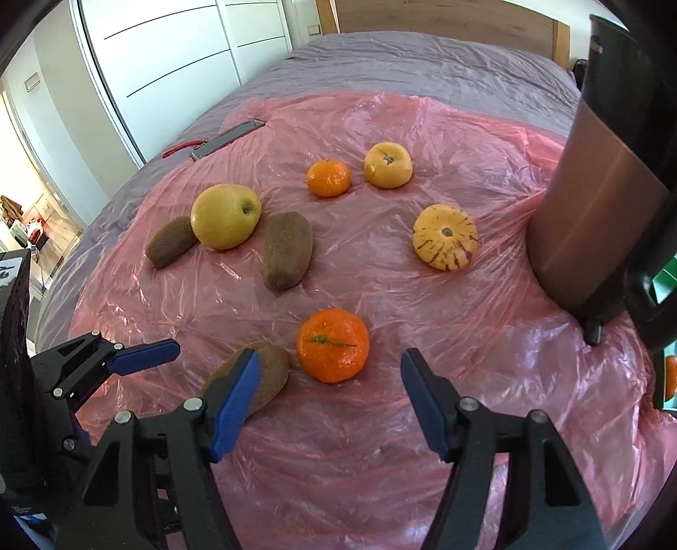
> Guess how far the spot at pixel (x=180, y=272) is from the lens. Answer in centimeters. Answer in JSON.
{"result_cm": 23.7}
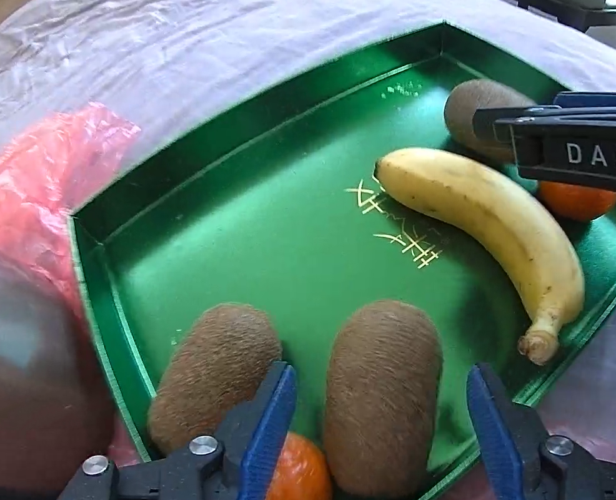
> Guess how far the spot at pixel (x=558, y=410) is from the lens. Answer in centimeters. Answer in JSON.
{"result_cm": 11.4}
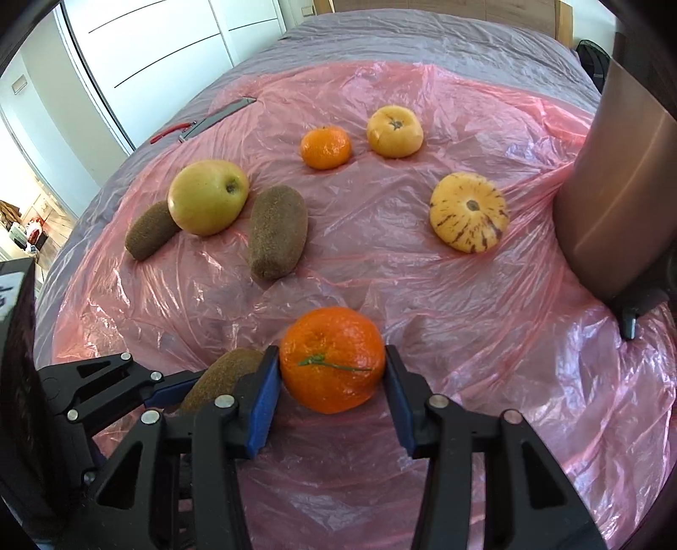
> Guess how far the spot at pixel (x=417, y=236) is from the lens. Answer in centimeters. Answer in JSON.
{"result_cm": 16.0}
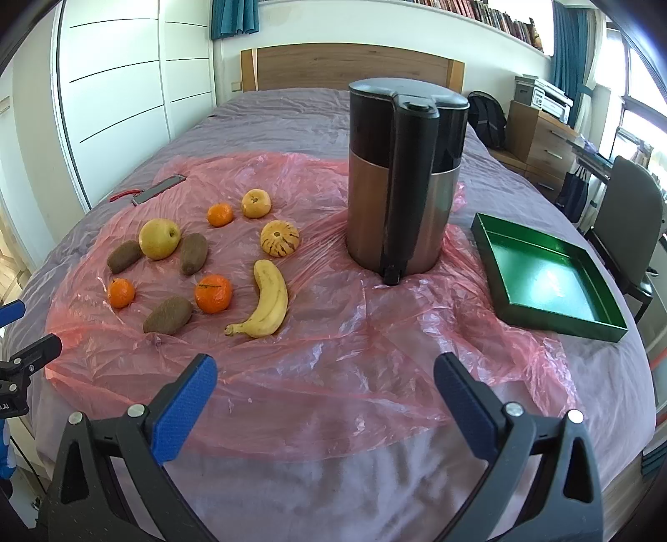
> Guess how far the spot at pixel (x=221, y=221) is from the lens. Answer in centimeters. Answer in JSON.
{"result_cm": 38.8}
